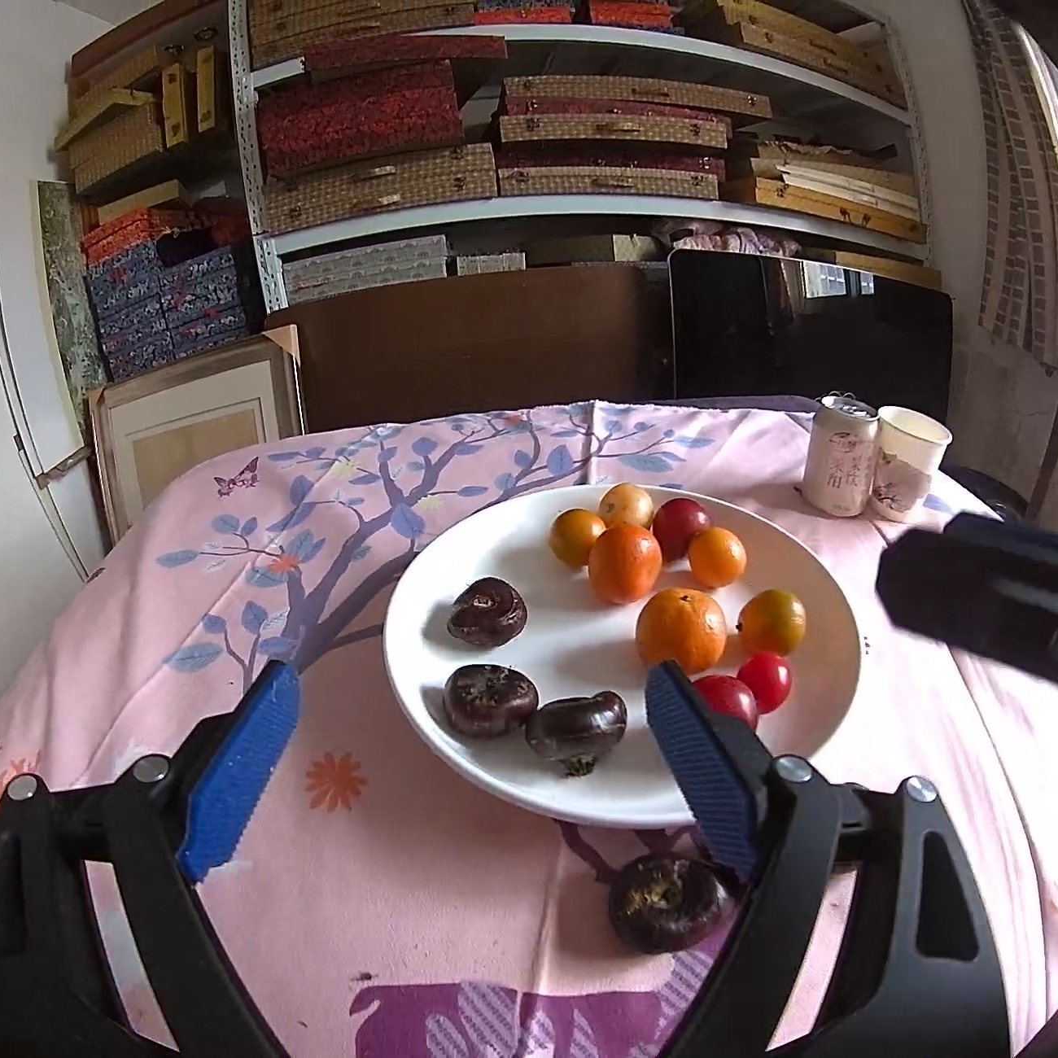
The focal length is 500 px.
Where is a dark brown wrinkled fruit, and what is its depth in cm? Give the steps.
Position in the image: (485, 699)
Endpoints: (443, 701), (537, 701)
Span in pixels = 537 - 443 = 94 px
Actual span ≈ 4.1 cm
Depth = focal length · actual span / span in pixels = 500 · 4.1 / 94 = 21.8 cm
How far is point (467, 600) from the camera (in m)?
0.269
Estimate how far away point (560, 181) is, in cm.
89.1
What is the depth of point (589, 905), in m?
0.149
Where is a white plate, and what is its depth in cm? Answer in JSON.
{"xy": [575, 644], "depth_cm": 26.4}
